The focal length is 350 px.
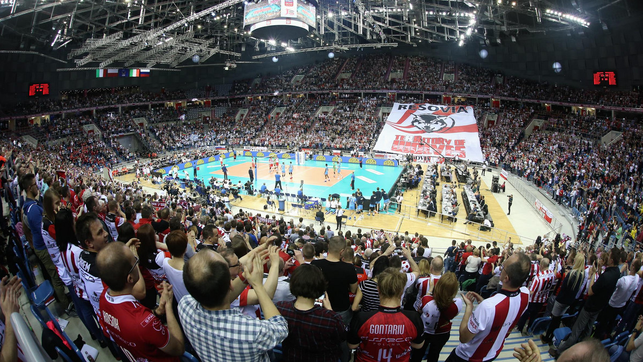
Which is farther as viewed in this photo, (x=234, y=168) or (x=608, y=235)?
(x=234, y=168)

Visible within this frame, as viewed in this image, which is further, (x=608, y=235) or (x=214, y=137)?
(x=214, y=137)

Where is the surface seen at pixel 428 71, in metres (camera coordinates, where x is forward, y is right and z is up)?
(55.91, 17.24, 17.67)

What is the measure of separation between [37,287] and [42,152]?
38037 mm

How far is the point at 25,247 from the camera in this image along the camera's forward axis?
22.4 feet

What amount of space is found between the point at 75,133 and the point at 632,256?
170 feet

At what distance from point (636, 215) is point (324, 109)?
44031 millimetres

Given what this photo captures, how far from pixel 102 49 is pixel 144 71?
16.8 meters

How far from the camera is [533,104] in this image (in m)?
45.6

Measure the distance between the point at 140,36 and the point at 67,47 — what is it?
2008cm

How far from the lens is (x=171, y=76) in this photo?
59.9 meters

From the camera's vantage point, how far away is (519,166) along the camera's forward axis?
3219 cm

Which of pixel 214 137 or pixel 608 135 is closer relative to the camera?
pixel 608 135

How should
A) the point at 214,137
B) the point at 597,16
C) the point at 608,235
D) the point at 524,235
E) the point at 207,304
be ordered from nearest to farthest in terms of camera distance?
the point at 207,304
the point at 608,235
the point at 524,235
the point at 597,16
the point at 214,137

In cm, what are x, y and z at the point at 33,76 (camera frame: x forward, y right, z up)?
(4212, -3500, 1266)

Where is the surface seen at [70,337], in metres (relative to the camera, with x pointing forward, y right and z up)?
(5.08, -3.67, -2.30)

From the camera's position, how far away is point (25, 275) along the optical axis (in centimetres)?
530

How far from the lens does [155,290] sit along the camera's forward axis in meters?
4.86

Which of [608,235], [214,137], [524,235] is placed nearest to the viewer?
[608,235]

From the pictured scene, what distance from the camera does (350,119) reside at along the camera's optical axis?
50312 mm

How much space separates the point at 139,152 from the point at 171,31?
18.7 meters

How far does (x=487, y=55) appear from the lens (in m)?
52.7

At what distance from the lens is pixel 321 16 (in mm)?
33156
